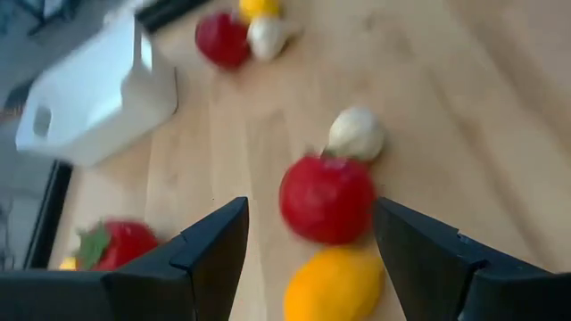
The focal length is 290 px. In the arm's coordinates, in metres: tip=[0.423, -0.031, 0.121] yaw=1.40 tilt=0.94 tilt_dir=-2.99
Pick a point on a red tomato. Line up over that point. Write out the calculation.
Red tomato: at (327, 187)
Spot straight below the gripper: (362, 259)
Gap right in the picture ≈ -0.012 m
Gap up in the picture ≈ 0.041 m
Picture right, in the arm's axes = (cos(yaw), sin(yaw)) = (cos(1.40), sin(1.40)) = (0.170, 0.985)
Picture up, in the arm's axes = (-sin(yaw), cos(yaw)) = (-0.985, 0.170)
Move = gap right × picture right + gap up × picture up = -0.012 × (0.170, 0.985) + 0.041 × (-0.985, 0.170) = (-0.042, -0.005) m
Goal = tip + move = (0.423, -0.031) + (-0.042, -0.005) = (0.381, -0.036) m
Distance to move = √((-0.042)² + (-0.005)²) = 0.042 m
Lined up before the move (within 0.02 m)? 0.042 ≥ 0.02, so no
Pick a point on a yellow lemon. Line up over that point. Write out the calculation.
Yellow lemon: at (335, 285)
Spot straight below the gripper: (362, 259)
Gap right in the picture ≈ -0.016 m
Gap up in the picture ≈ -0.016 m
Picture right, in the arm's axes = (cos(yaw), sin(yaw)) = (cos(1.40), sin(1.40)) = (0.170, 0.985)
Picture up, in the arm's axes = (-sin(yaw), cos(yaw)) = (-0.985, 0.170)
Move = gap right × picture right + gap up × picture up = -0.016 × (0.170, 0.985) + (-0.016) × (-0.985, 0.170) = (0.013, -0.018) m
Goal = tip + move = (0.423, -0.031) + (0.013, -0.018) = (0.436, -0.049) m
Distance to move = √(0.013² + (-0.018)²) = 0.022 m
Lined up before the move (within 0.02 m)? 0.022 ≥ 0.02, so no
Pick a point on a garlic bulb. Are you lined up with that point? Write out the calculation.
Garlic bulb: at (355, 132)
Spot straight below the gripper: (362, 259)
Gap right in the picture ≈ 0.008 m (measured in the arm's xy plane; from this camera angle, the point appears left of the landing spot)
Gap up in the picture ≈ 0.091 m
Picture right, in the arm's axes = (cos(yaw), sin(yaw)) = (cos(1.40), sin(1.40)) = (0.170, 0.985)
Picture up, in the arm's axes = (-sin(yaw), cos(yaw)) = (-0.985, 0.170)
Move = gap right × picture right + gap up × picture up = 0.008 × (0.170, 0.985) + 0.091 × (-0.985, 0.170) = (-0.088, 0.023) m
Goal = tip + move = (0.423, -0.031) + (-0.088, 0.023) = (0.335, -0.008) m
Distance to move = √((-0.088)² + 0.023²) = 0.091 m
Lined up (within 0.02 m)? 0.091 ≥ 0.02, so no
